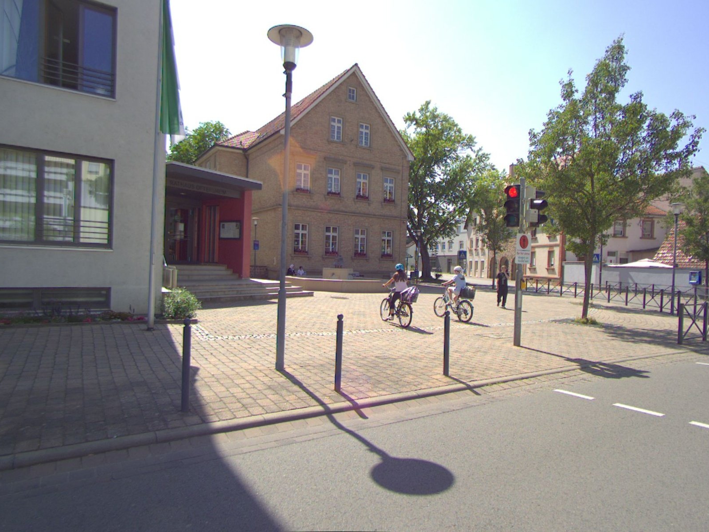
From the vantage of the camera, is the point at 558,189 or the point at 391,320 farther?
the point at 558,189

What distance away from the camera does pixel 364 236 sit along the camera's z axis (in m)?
33.6

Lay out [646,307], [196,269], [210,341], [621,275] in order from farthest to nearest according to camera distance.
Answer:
[621,275], [646,307], [196,269], [210,341]

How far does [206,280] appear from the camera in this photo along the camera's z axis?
14.2 metres

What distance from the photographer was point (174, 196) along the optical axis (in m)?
17.9

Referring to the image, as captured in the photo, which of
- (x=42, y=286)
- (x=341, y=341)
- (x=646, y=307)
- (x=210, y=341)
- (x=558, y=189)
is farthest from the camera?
(x=646, y=307)

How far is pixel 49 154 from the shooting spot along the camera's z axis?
935 centimetres

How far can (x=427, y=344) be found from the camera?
330 inches

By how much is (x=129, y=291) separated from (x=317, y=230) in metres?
21.8

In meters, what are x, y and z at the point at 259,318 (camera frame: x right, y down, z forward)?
(-2.31, 1.20, 10.45)

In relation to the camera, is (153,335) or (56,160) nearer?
(153,335)

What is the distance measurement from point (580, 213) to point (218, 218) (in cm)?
1324

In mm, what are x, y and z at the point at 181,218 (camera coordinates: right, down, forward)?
(-7980, -2112, 19856)

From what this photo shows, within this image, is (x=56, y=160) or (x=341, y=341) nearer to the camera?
(x=341, y=341)

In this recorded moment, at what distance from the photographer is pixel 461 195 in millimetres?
37828

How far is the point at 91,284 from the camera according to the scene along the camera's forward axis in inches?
377

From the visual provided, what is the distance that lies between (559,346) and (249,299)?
915 centimetres

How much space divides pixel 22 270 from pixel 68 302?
107 cm

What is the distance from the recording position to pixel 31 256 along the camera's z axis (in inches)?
349

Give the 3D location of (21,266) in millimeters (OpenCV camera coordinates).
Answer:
(-6855, 13, 8770)

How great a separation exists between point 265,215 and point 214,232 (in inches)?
514

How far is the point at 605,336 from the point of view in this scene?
1029cm

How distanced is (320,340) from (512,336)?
387cm
